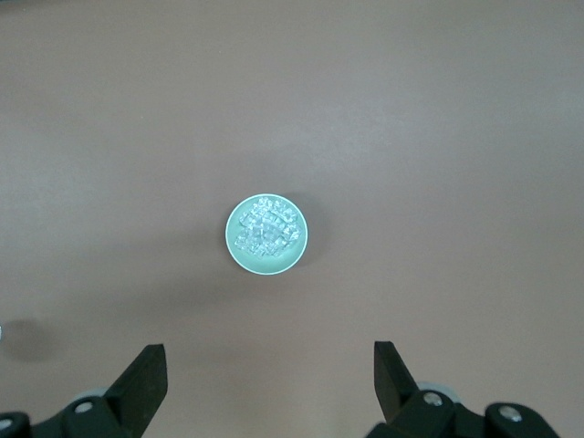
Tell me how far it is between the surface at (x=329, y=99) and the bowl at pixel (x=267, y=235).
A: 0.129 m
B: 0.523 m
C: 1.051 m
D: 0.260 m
D: 0.260 m
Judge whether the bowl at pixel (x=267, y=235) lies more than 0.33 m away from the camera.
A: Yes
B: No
A: Yes
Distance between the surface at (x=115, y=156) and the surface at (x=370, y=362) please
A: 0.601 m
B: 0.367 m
A: 0.601 m
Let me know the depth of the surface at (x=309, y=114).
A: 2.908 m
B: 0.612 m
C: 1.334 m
B: 0.612 m
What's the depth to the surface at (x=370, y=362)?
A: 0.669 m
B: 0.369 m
A: 0.669 m
